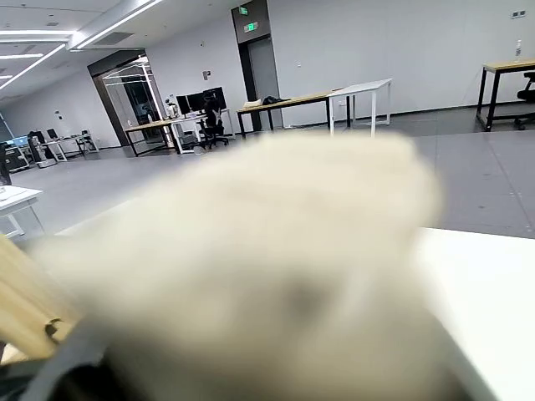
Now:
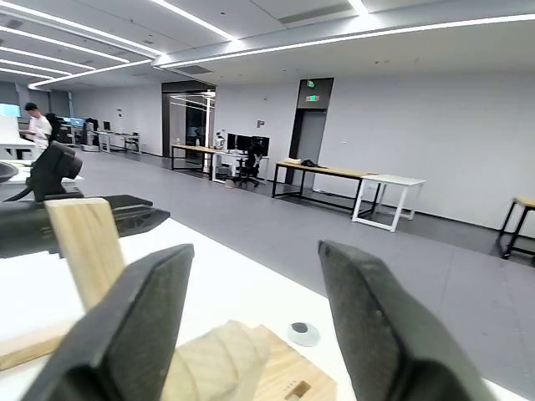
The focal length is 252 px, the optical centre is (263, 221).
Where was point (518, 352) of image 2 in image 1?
[515, 212]
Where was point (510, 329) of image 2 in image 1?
[503, 194]
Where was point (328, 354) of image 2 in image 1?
hidden
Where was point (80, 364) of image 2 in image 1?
on the gripper
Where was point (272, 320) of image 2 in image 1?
hidden
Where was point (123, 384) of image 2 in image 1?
on the gripper
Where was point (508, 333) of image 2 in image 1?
[502, 199]
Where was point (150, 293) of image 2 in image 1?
on the gripper
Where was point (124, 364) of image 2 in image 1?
on the gripper
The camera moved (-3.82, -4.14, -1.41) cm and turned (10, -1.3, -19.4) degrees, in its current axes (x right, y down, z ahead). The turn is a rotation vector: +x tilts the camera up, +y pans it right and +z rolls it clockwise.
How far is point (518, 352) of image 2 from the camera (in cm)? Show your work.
In image 1: (515, 212)
Lens distortion: too large to triangulate
Depth ≈ 125.1 cm
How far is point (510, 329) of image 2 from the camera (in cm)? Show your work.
In image 1: (503, 194)
Lens distortion: small
Corrected for the turn = (503, 194) rotated by (-10, 1.3, 19.4) degrees = (508, 323)
Parallax in y = 323 - 329 = -6 px, too small to triangulate
Depth ≈ 141.3 cm
